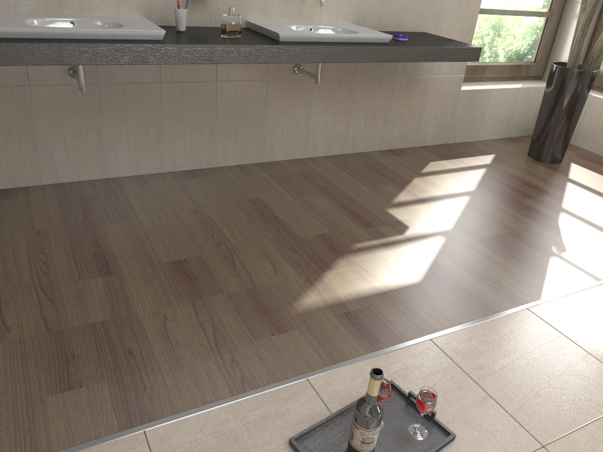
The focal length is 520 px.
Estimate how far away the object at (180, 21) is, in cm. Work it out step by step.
Edges: (180, 8), (179, 31)
Real span ≈ 10.7 cm
Span in the image = √((180 − 179)² + (31 − 8)²) = 23 px
Distance = focal length × real span / span in the image = 520 × 10.7 / 23 = 241.9 cm
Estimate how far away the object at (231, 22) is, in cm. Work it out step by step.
Edges: (231, 7), (231, 37)
Real span ≈ 14.3 cm
Span in the image = 37 − 7 = 30 px
Distance = focal length × real span / span in the image = 520 × 14.3 / 30 = 247.9 cm
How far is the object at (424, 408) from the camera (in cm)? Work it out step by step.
Edges: (430, 387), (415, 439)
Real span ≈ 15.0 cm
Span in the image = √((430 − 415)² + (439 − 387)²) = 54 px
Distance = focal length × real span / span in the image = 520 × 15.0 / 54 = 144.4 cm
